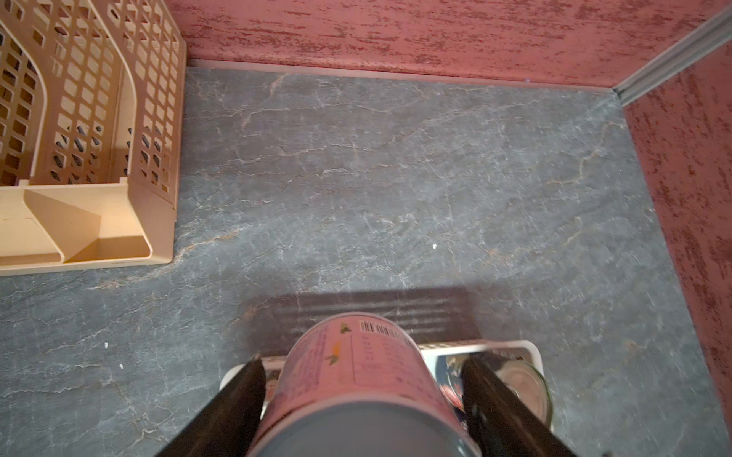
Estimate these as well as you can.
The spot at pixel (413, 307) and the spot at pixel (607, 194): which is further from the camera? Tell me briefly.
Probably the spot at pixel (607, 194).
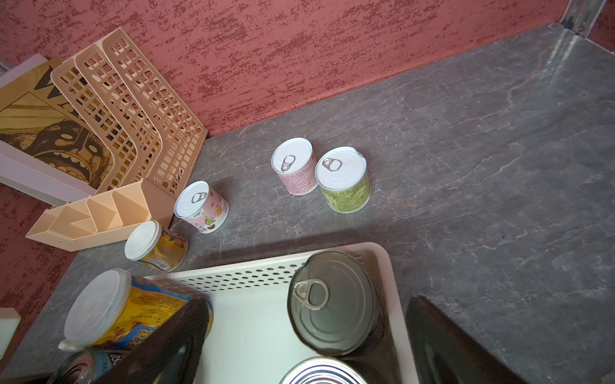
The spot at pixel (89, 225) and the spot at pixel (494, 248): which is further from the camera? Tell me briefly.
Probably the spot at pixel (89, 225).
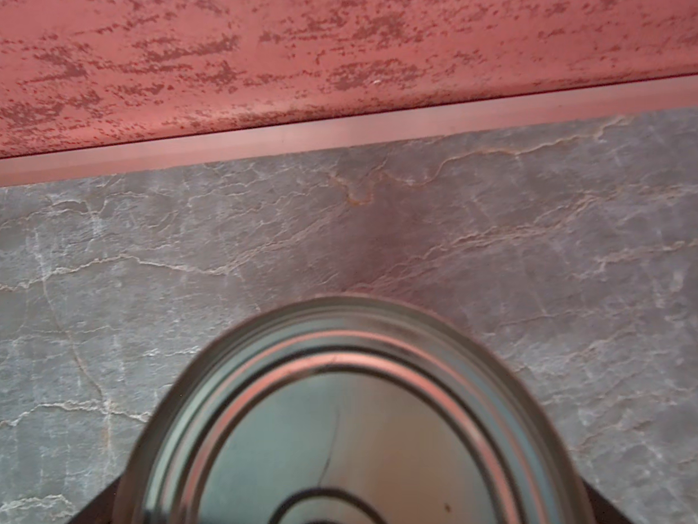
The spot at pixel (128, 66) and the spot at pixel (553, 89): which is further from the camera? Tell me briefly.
Probably the spot at pixel (553, 89).
